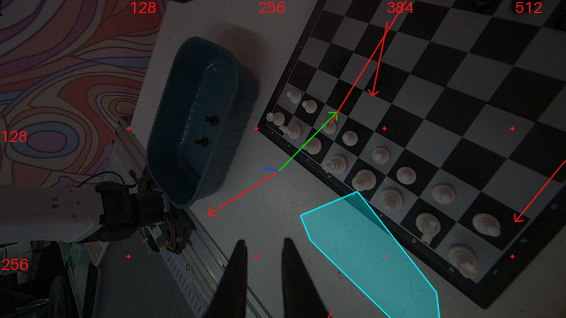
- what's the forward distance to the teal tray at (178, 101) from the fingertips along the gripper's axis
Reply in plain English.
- Around 0.331 m forward.
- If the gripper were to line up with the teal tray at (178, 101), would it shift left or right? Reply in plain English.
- I'm going with left.
